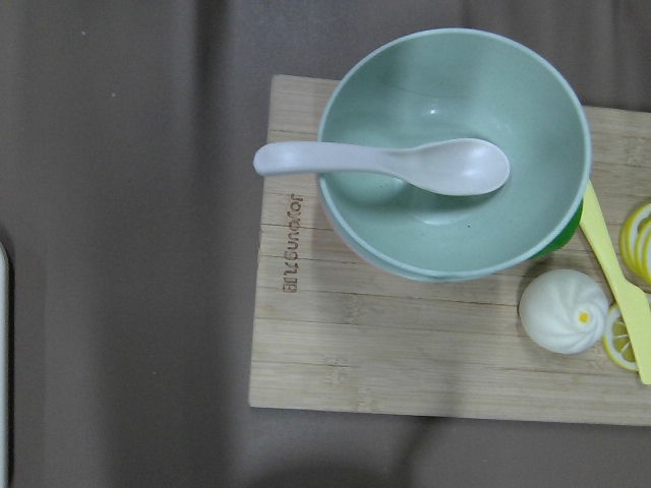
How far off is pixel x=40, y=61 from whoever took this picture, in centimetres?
Depth: 33.7 cm.

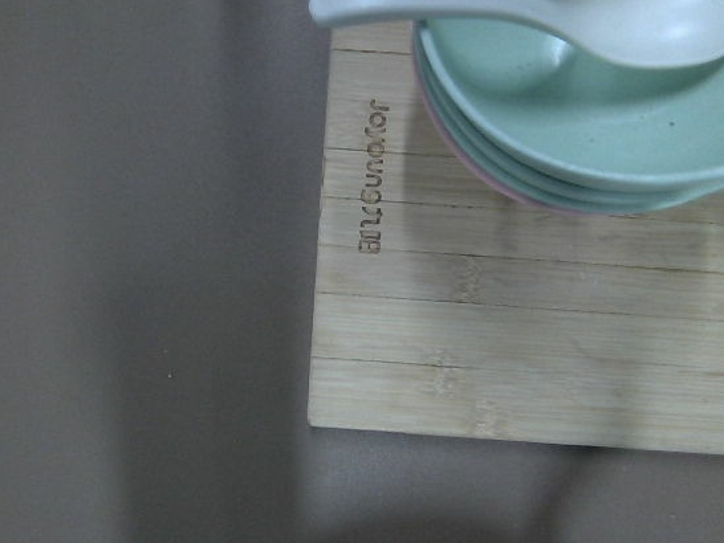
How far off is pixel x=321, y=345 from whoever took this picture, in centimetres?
Depth: 28.8 cm.

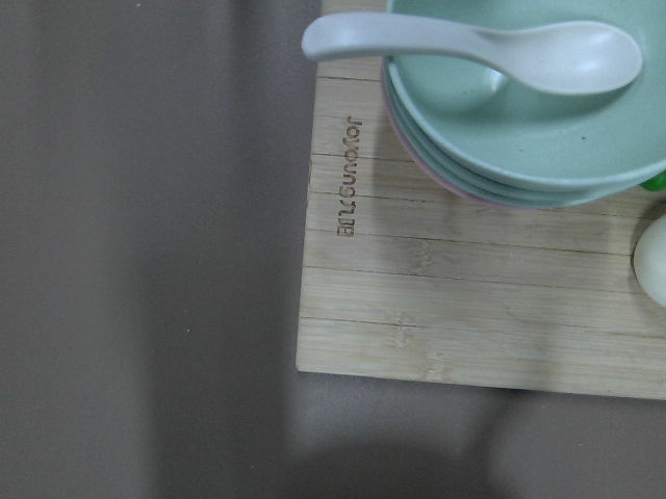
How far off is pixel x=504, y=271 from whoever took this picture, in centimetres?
Depth: 28.6 cm.

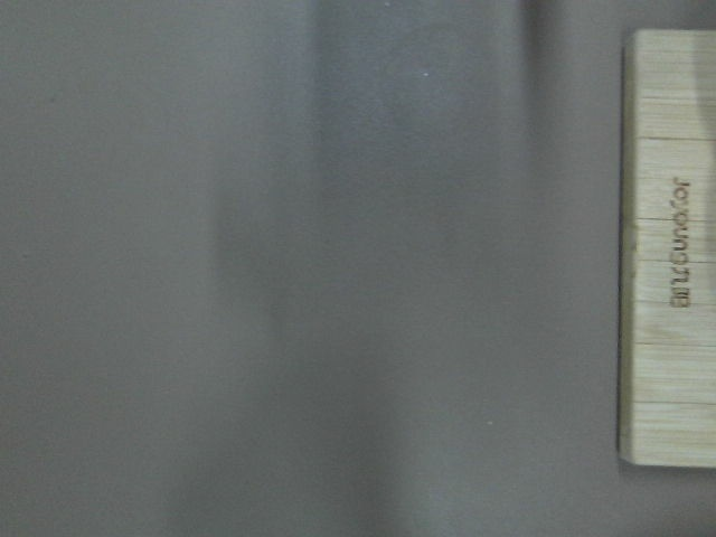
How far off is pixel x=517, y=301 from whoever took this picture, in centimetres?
Depth: 29.2 cm.

